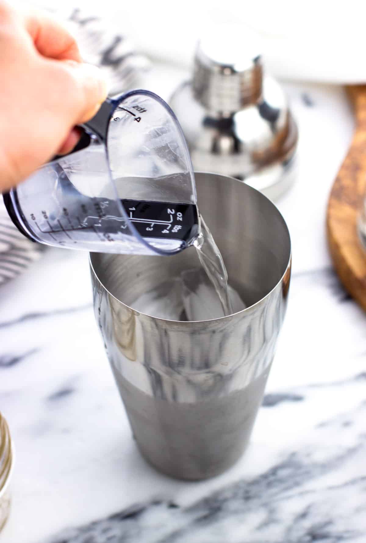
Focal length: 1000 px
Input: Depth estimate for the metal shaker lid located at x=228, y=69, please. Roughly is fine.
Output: 56 centimeters
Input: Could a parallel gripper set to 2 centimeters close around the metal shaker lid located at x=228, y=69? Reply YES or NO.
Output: NO
